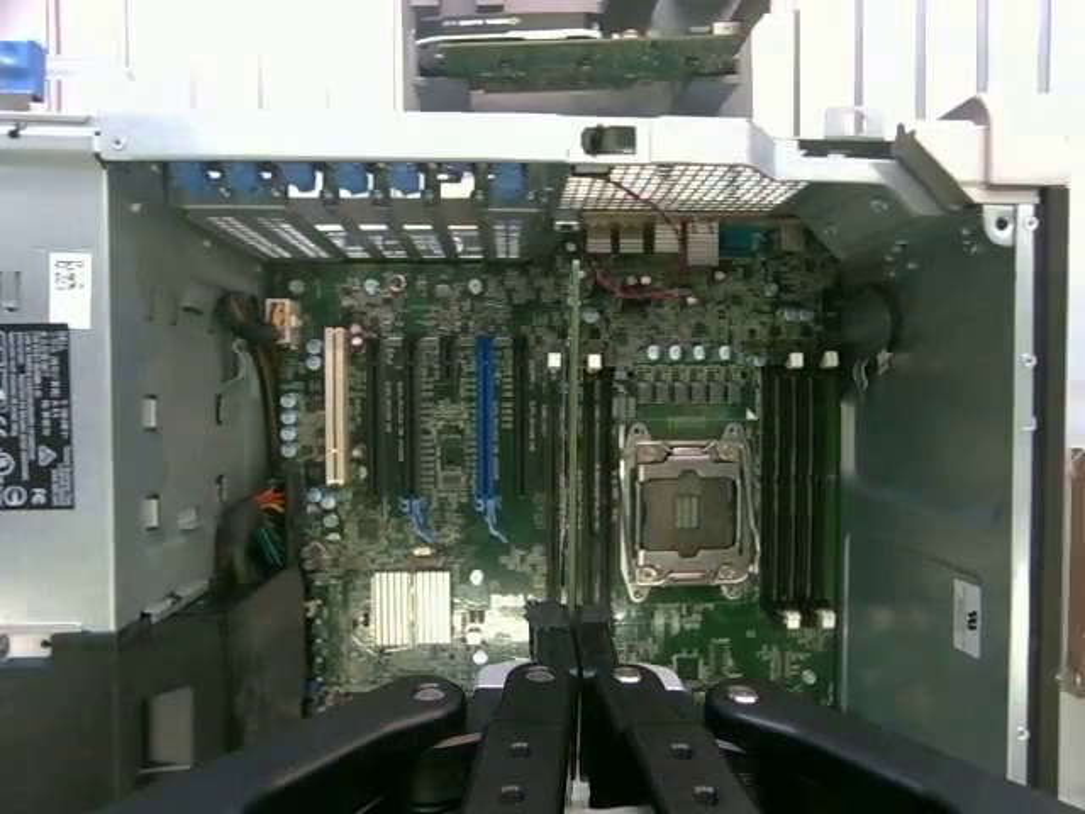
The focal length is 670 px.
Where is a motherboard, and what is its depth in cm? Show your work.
Position in the image: (597, 424)
Edges: (284, 465), (837, 462)
Size in the image = sqrt((837 - 284)^2 + (465 - 462)^2) = 553 px
Actual size ≈ 31.7 cm
Distance from the camera = focal length * actual size / size in the image = 670 * 31.7 / 553 = 38.4 cm
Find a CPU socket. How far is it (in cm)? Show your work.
Position in the image: (687, 499)
Edges: (687, 442), (690, 586)
Size in the image = sqrt((690 - 687)^2 + (586 - 442)^2) = 144 px
Actual size ≈ 8.3 cm
Distance from the camera = focal length * actual size / size in the image = 670 * 8.3 / 144 = 38.6 cm
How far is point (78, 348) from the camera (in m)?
0.23
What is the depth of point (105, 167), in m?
0.23
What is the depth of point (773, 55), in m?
0.41
